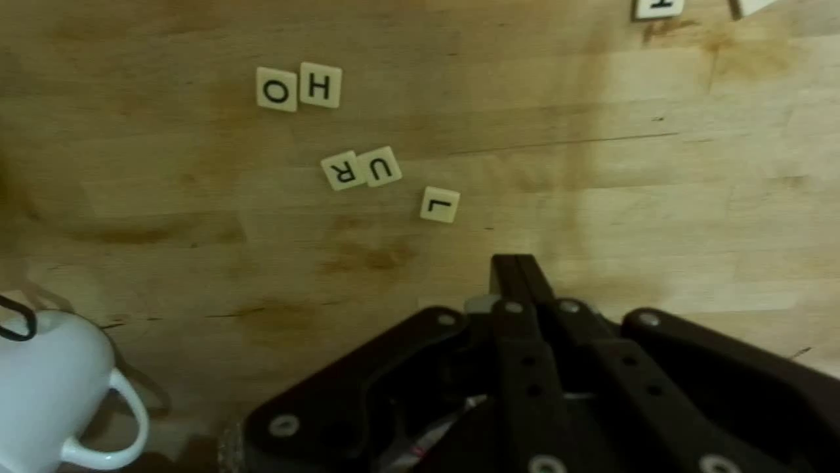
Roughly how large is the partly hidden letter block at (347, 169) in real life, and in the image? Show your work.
Real span: about 1.9 cm
Edge pixels: (327, 176), (360, 165)
Apparent span = sqrt((360 - 327)^2 + (176 - 165)^2) = 35 px
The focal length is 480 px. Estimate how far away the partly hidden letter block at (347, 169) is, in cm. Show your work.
Distance from the camera = focal length * real span / apparent span = 480 * 1.9 / 35 = 26.1 cm
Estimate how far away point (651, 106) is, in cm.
23.3
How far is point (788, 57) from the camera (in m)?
0.219
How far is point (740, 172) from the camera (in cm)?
25.1
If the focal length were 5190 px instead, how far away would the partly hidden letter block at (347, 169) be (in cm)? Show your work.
Distance from the camera = focal length * real span / apparent span = 5190 * 1.9 / 35 = 281.7 cm
